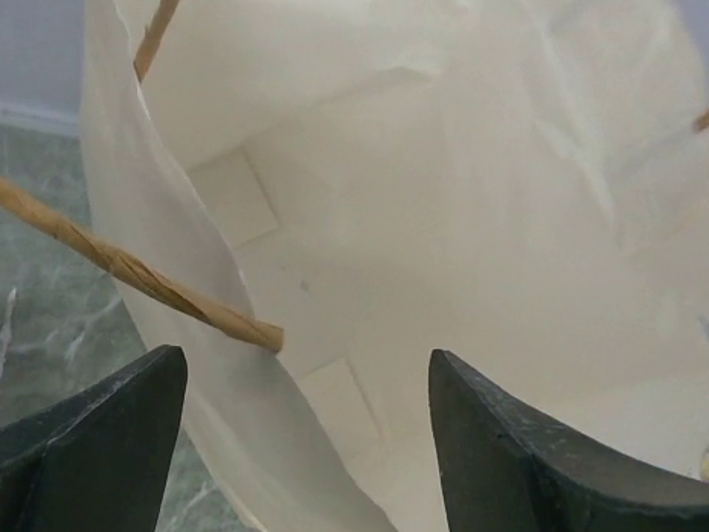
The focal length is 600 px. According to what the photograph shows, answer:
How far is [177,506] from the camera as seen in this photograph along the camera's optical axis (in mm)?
384

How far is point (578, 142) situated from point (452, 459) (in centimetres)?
20.9

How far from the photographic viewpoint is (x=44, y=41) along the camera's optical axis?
1.155 ft

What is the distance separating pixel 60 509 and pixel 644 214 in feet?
0.792

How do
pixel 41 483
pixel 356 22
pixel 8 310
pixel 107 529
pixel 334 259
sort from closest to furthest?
1. pixel 41 483
2. pixel 107 529
3. pixel 356 22
4. pixel 8 310
5. pixel 334 259

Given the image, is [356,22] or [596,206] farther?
[356,22]

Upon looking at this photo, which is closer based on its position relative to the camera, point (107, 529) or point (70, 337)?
point (107, 529)

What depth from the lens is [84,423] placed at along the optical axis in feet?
0.299

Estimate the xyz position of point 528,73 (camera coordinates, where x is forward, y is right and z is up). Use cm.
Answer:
(30.0, 8.5, 9.4)

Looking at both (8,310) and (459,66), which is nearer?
(459,66)

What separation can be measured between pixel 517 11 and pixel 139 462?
27.0 centimetres

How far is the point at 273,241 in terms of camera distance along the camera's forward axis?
0.468 m

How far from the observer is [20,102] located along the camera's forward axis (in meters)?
0.408

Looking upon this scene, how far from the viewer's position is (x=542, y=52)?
0.958 ft

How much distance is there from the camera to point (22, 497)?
70 mm

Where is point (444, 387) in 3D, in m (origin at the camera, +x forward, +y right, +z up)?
(0.128, 0.019, -0.026)

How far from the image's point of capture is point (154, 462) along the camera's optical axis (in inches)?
4.80

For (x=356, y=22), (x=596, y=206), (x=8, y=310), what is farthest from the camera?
(x=8, y=310)

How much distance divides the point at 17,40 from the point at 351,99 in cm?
20.3

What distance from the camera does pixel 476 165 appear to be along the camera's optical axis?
34.1cm

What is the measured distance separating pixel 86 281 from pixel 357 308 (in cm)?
20.4

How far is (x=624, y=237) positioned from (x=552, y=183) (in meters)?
0.050

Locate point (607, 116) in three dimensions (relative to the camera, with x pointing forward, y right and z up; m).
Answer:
(0.271, 0.112, 0.066)
